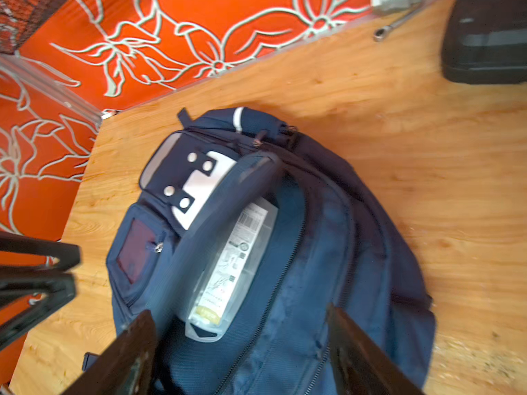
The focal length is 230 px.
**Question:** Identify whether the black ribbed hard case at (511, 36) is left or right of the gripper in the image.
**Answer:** That's right.

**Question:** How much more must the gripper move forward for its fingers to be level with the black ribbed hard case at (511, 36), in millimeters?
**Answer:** Something like 186 mm.

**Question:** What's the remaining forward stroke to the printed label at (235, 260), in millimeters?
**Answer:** 110 mm more.

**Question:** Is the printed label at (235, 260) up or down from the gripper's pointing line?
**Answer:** You'd move down.

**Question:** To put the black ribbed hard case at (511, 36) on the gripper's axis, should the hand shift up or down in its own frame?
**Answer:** Move up.

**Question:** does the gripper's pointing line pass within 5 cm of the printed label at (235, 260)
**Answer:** nope

